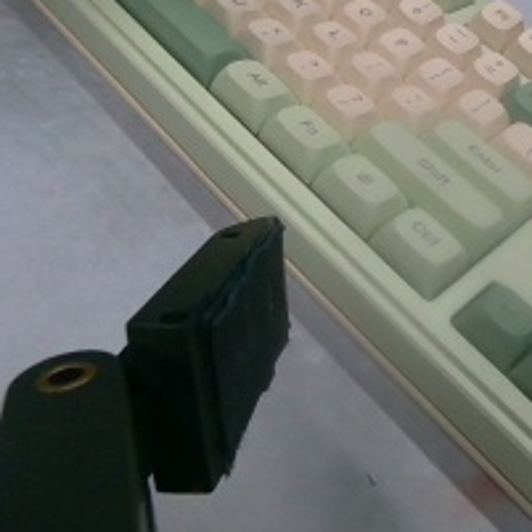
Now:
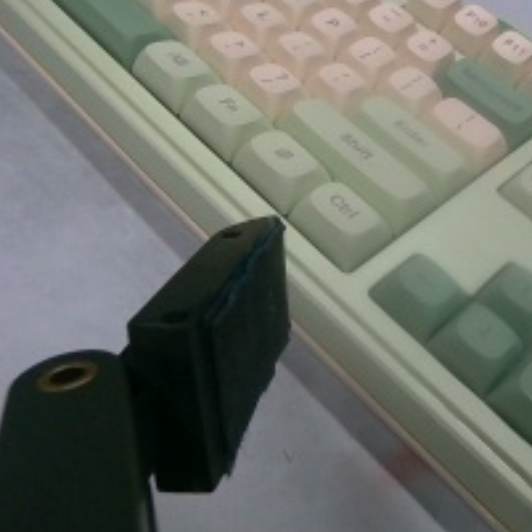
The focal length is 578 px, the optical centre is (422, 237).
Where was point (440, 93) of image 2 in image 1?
[509, 118]
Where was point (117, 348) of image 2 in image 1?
hidden
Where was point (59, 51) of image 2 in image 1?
[139, 67]
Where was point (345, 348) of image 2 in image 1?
[427, 374]
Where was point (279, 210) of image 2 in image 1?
[359, 234]
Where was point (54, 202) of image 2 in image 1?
[135, 218]
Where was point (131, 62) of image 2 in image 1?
[209, 80]
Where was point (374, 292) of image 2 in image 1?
[456, 320]
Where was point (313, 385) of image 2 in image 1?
[391, 408]
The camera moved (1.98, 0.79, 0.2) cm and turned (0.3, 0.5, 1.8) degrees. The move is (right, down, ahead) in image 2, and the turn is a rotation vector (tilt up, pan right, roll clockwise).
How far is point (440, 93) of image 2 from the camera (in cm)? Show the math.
In image 1: (509, 118)
Lens distortion: small
Corrected for the turn = (509, 118) rotated by (-0.3, -0.5, -1.8) degrees = (500, 119)
Disparity in x = 500 - 440 = 60 px
Pixels from centre = 500 - 422 = 78 px
Depth = (focal length · move right - pixels from centre · move ahead) / disparity = (578 · 1.98 - 78 · 0.2) / 60 = (1144.44 - 15.6) / 60 = 1128.84 / 60 = 18.8 cm
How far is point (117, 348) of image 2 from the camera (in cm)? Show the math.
In image 1: hidden, so can't triangulate
Depth ≈ 13.9 cm
